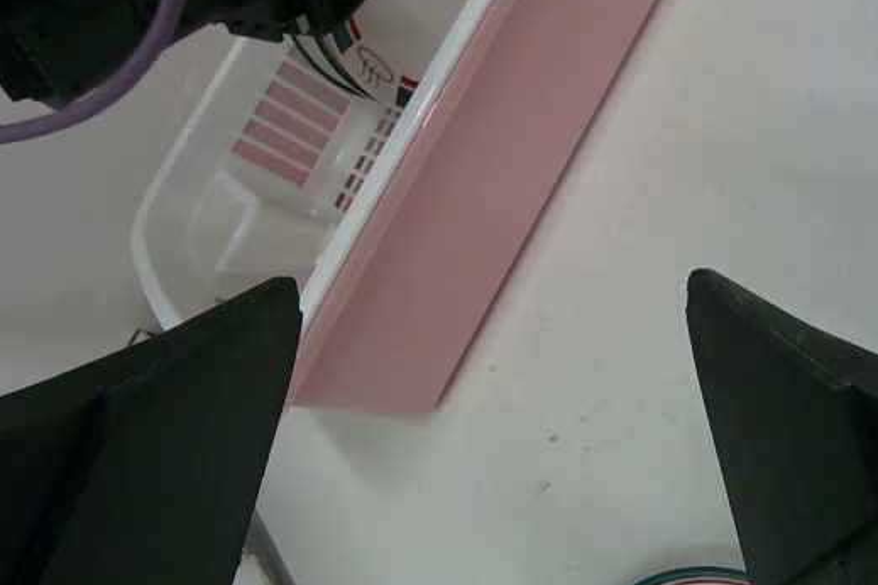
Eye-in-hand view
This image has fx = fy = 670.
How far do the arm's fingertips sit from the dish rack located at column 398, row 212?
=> 229 millimeters
